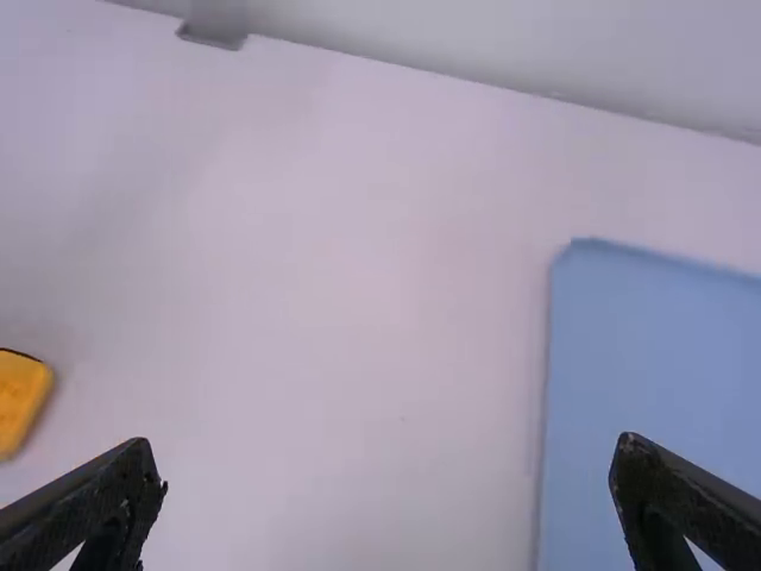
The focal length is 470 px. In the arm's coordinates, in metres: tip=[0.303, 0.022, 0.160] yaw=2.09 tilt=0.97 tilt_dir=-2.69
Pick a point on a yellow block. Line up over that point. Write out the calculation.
Yellow block: at (25, 377)
Where the gripper would land: (355, 521)
Error right in the image ~ -0.190 m
Error up in the image ~ 0.072 m
Image right, in the arm's axes = (cos(yaw), sin(yaw)) = (cos(2.09), sin(2.09)) = (-0.496, 0.868)
Image up, in the arm's axes = (-sin(yaw), cos(yaw)) = (-0.868, -0.496)
Move = error right * image right + error up * image up = -0.190 * (-0.496, 0.868) + 0.072 * (-0.868, -0.496) = (0.032, -0.201) m
New position = tip + move = (0.303, 0.022) + (0.032, -0.201) = (0.335, -0.179) m
Length of the move = sqrt(0.032**2 + (-0.201)**2) = 0.204 m
Lined up before moving (within 0.02 m)? 0.204 >= 0.02, so no
